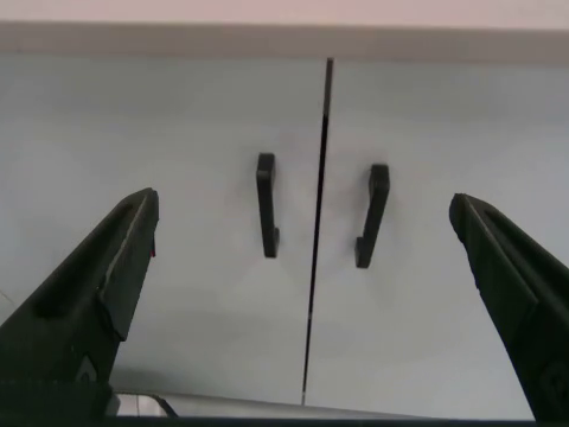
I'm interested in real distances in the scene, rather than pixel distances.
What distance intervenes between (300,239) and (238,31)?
17.5 centimetres

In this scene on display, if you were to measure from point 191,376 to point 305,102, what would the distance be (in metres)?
0.500

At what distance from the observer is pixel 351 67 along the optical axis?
205mm

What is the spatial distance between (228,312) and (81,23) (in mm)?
312

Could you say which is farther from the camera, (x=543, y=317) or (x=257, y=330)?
(x=257, y=330)

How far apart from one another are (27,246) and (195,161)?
223 millimetres

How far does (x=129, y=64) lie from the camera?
0.215 metres

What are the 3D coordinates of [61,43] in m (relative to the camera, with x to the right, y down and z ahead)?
(-0.120, -0.091, 0.205)

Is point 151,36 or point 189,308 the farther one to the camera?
point 189,308

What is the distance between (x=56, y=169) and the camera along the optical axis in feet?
0.944

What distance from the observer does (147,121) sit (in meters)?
0.245

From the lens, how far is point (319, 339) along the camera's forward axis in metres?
0.449

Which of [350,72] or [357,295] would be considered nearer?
[350,72]

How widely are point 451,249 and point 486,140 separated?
4.19 inches

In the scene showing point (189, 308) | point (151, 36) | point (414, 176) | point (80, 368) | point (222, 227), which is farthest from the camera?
point (189, 308)

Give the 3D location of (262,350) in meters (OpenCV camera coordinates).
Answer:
(-0.028, 0.171, 0.486)

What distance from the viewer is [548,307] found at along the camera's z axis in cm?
8.1

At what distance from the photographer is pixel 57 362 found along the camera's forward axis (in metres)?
0.067

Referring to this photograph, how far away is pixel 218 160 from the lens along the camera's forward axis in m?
0.266

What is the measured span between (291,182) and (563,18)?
0.170 meters

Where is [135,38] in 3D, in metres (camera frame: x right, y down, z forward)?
(-0.076, -0.090, 0.196)

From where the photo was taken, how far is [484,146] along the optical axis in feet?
0.767

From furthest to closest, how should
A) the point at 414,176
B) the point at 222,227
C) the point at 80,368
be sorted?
the point at 222,227 > the point at 414,176 > the point at 80,368
